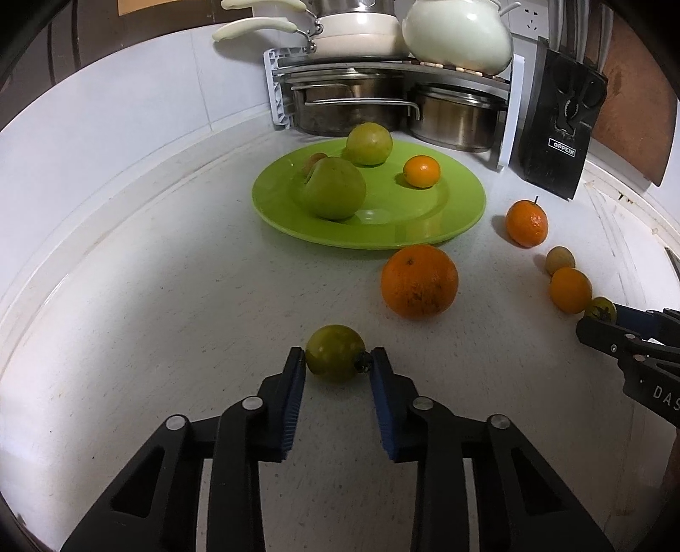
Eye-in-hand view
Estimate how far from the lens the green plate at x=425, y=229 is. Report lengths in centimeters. I'd say 18 cm.
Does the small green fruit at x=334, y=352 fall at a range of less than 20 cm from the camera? yep
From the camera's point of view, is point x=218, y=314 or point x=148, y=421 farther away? I'd go with point x=218, y=314.
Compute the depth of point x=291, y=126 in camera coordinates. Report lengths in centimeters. Depth: 44 cm.
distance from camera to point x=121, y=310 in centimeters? It's 16 cm away.
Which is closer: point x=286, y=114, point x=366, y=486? Point x=366, y=486, I think.
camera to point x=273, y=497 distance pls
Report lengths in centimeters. 9 cm.
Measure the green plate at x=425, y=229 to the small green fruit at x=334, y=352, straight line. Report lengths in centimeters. roughly 11 cm
